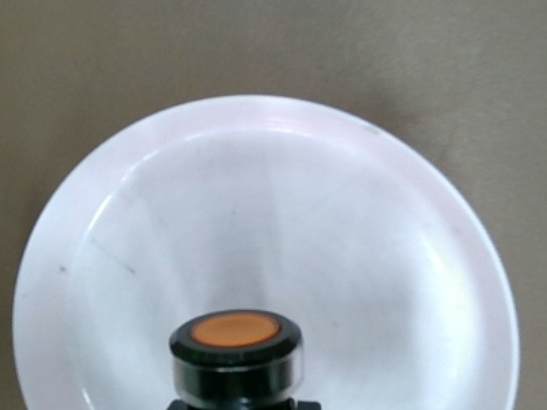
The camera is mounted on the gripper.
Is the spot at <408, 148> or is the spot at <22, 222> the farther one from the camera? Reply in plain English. That would be the spot at <22, 222>.
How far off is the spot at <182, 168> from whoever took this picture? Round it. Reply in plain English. 20 cm, roughly.
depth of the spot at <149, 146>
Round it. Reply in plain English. Roughly 19 cm from the viewpoint.
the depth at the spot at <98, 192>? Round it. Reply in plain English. 20 cm or so.
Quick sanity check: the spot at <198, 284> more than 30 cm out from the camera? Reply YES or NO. NO
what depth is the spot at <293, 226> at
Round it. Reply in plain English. About 20 cm.
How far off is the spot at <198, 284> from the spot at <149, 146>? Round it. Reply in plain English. Just about 6 cm.
